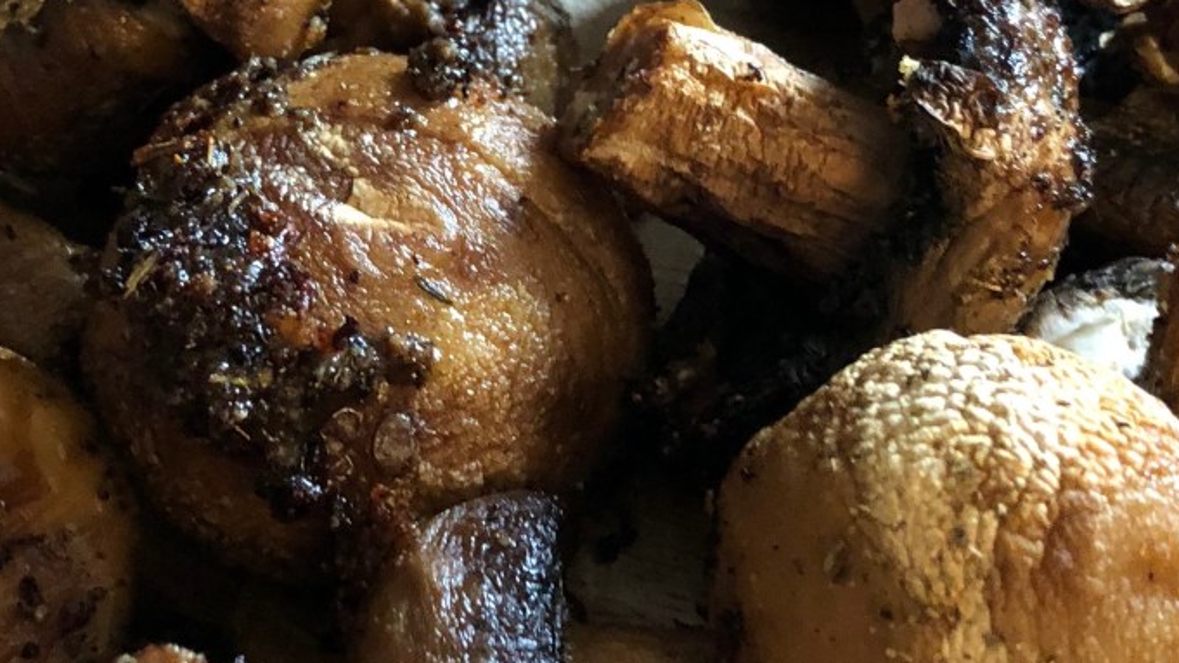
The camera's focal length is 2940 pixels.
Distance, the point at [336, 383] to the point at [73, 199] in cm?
About 4.9 centimetres
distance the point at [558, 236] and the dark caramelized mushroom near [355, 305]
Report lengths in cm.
About 1.8 centimetres
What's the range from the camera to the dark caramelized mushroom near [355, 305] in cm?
About 20.2 centimetres
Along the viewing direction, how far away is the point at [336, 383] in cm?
About 20.0 centimetres
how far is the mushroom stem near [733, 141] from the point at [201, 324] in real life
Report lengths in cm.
About 4.1 centimetres
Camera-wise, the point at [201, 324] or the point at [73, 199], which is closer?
The point at [201, 324]
